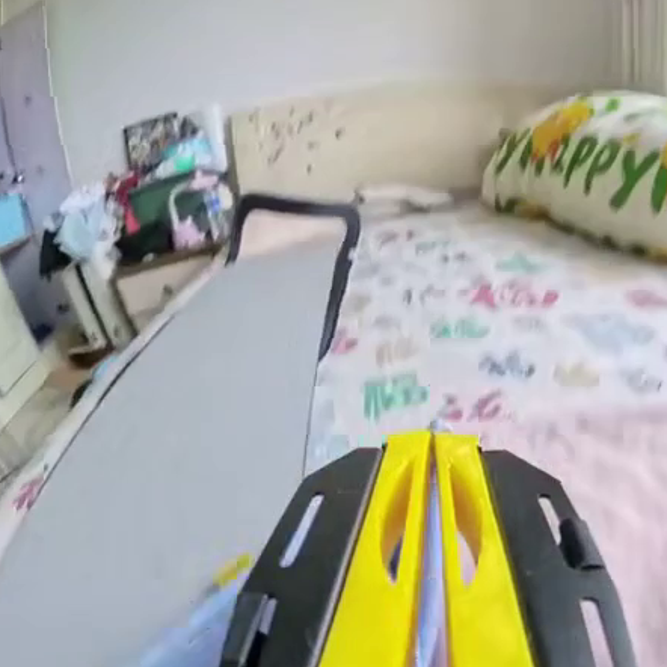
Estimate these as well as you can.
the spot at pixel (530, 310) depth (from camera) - 839 millimetres.
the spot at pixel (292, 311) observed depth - 1079 millimetres.
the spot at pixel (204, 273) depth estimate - 1742 millimetres.
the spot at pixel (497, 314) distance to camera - 840 millimetres.
